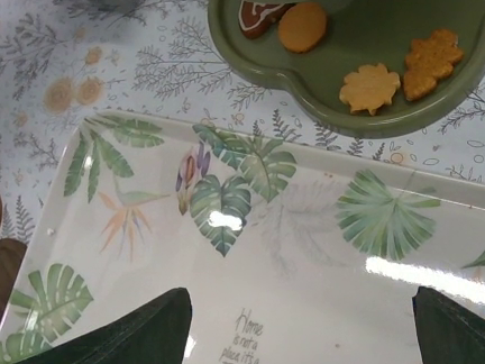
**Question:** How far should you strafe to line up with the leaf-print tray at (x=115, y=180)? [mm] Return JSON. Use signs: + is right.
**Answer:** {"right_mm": -173}

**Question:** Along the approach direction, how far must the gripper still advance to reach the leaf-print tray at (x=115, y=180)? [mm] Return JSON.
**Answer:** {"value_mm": 217}

